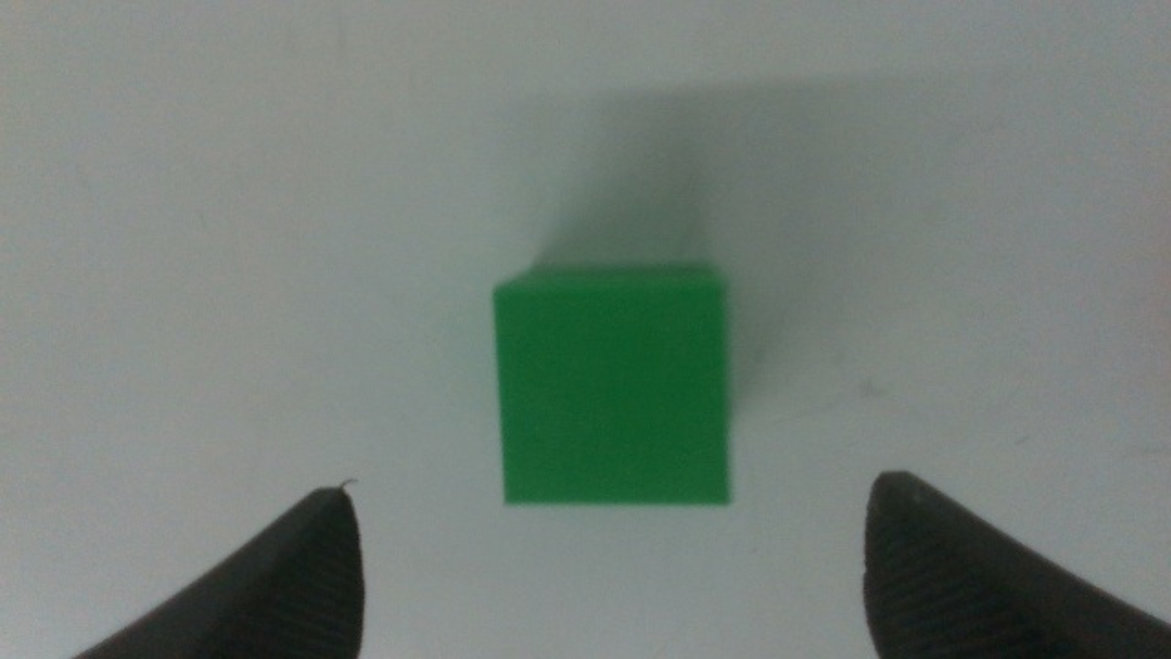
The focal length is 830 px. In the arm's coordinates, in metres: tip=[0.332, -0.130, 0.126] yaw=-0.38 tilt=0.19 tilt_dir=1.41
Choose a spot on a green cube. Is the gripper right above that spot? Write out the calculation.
Green cube: at (612, 359)
Where the gripper would land: (616, 420)
Offset right in the picture ≈ -0.001 m
Offset up in the picture ≈ 0.014 m
Picture right, in the arm's axes = (cos(yaw), sin(yaw)) = (cos(-0.38), sin(-0.38)) = (0.929, -0.371)
Picture up, in the arm's axes = (-sin(yaw), cos(yaw)) = (0.371, 0.929)
Move = offset right × picture right + offset up × picture up = -0.001 × (0.929, -0.371) + 0.014 × (0.371, 0.929) = (0.004, 0.013) m
New position = tip + move = (0.332, -0.130) + (0.004, 0.013) = (0.336, -0.117) m
Distance to move = √(0.004² + 0.013²) = 0.014 m
Lined up (within 0.02 m)? 0.014 < 0.02, so yes
